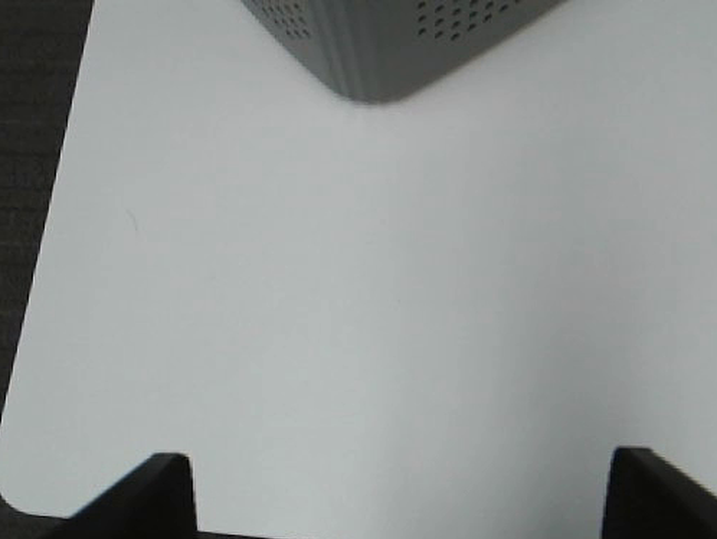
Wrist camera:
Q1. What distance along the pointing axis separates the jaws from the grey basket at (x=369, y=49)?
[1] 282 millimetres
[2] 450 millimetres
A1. [1]

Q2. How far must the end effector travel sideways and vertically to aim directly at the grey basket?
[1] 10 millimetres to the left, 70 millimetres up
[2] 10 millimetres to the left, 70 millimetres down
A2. [1]

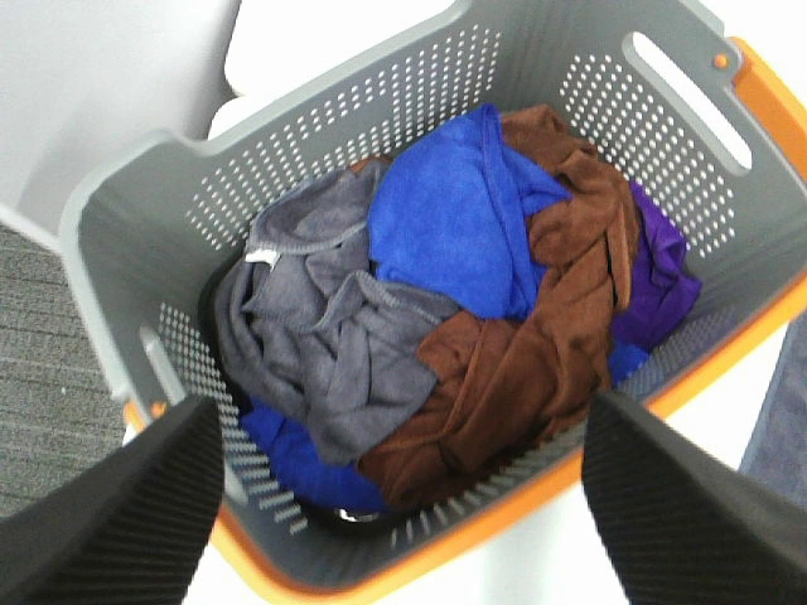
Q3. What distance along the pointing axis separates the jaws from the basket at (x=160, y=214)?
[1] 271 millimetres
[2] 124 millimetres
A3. [1]

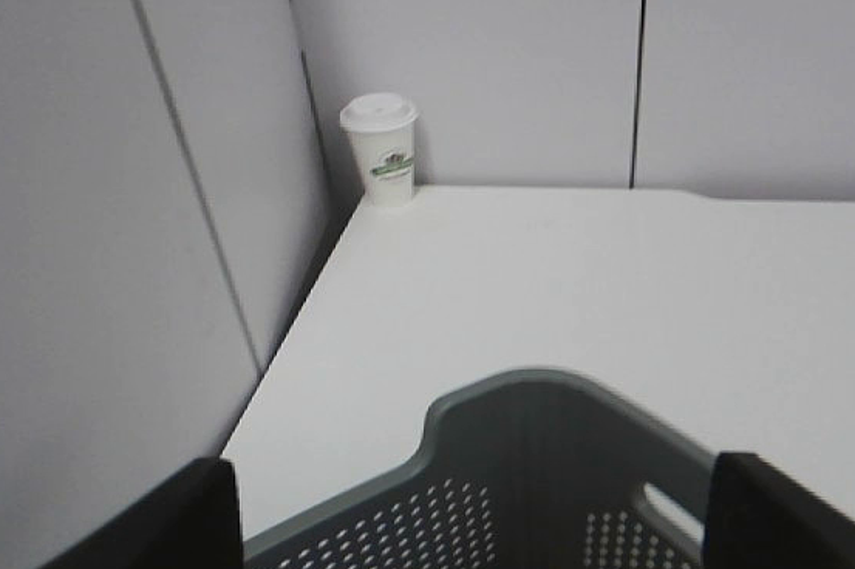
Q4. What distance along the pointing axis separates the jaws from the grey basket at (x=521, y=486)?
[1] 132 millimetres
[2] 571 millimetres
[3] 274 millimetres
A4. [3]

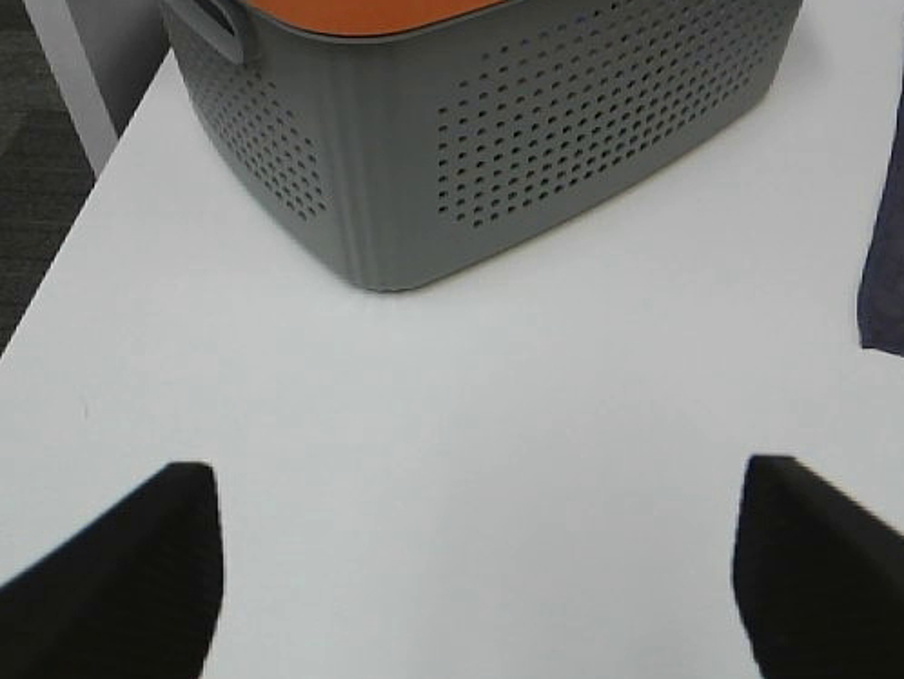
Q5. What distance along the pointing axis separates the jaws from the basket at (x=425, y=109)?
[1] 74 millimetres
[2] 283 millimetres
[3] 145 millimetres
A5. [2]

